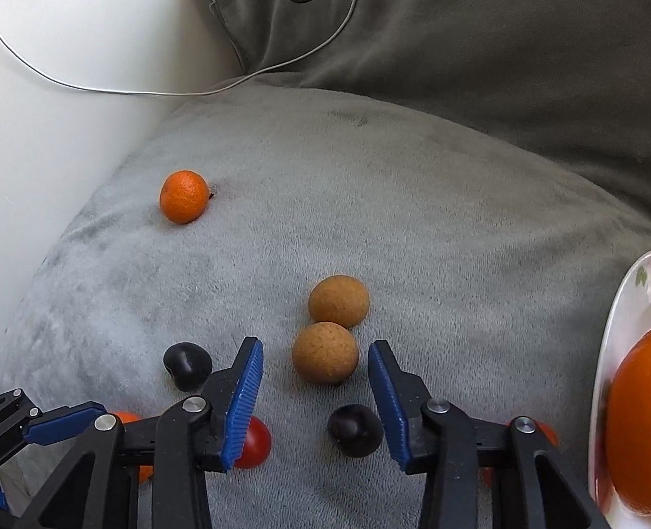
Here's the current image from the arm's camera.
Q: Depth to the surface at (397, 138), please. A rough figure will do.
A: Approx. 199 mm.
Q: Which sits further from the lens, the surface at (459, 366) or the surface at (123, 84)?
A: The surface at (123, 84).
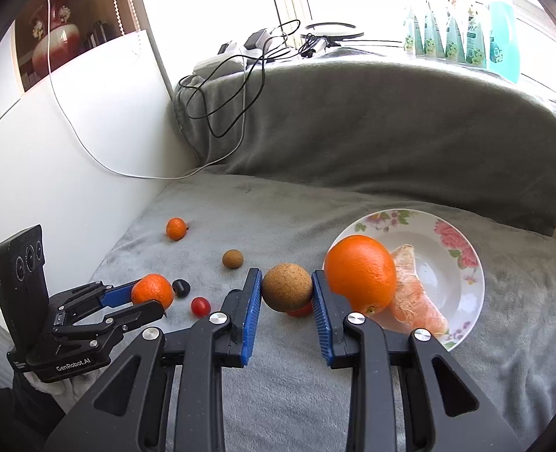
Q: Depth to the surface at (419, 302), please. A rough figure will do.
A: Approx. 163 mm.
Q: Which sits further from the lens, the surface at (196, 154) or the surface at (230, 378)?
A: The surface at (196, 154).
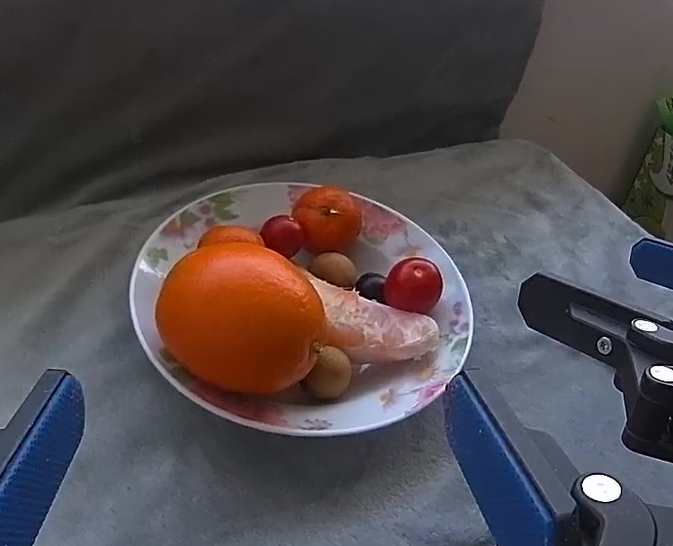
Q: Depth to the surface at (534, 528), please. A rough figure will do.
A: Approx. 77 mm.
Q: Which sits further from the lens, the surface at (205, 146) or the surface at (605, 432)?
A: The surface at (205, 146).
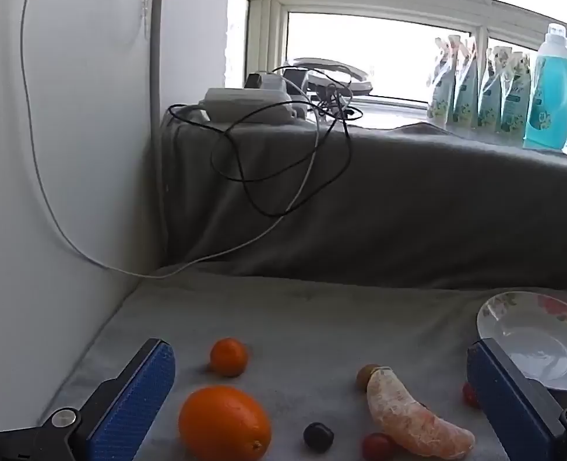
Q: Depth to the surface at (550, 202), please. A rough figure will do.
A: Approx. 407 mm.
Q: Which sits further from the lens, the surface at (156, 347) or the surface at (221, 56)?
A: The surface at (221, 56).
